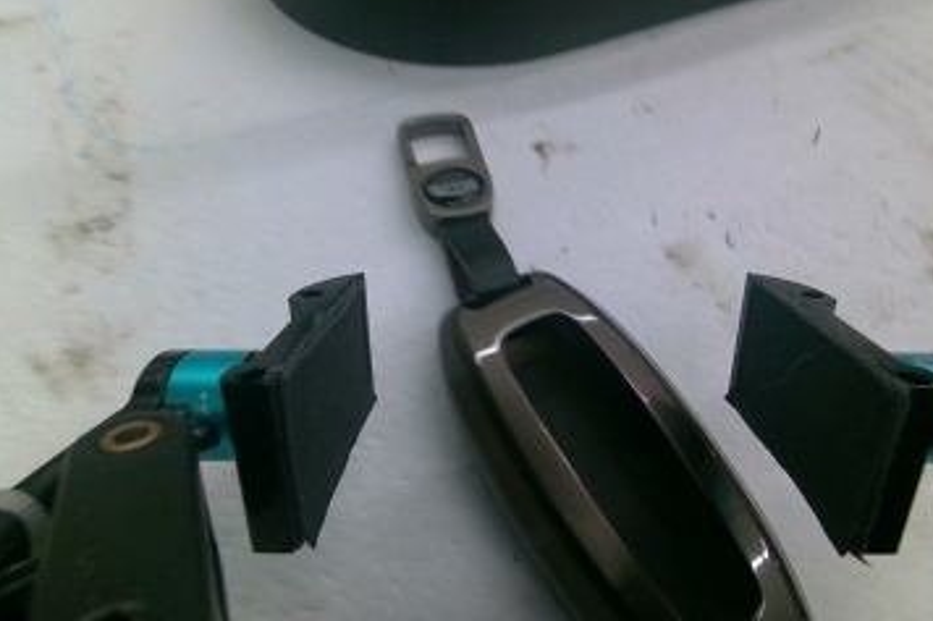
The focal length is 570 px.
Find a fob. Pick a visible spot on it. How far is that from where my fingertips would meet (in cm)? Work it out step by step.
Where the fingertips would meet: pixel (551, 344), depth ≈ 11.4 cm
Fob: pixel (640, 525), depth ≈ 9.7 cm
Ahead = object depth − fingertip depth = 9.7 − 11.4 = -1.7 cm
Right of the fingertips ≈ 1.4 cm
Down from the fingertips ≈ 3.0 cm
Total distance = √(ahead² + right² + down²) = √((-1.7)² + 1.4² + 3.0²) = 3.7 cm
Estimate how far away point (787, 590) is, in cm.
9.0
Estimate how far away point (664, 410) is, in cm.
10.6
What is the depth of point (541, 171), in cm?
16.3
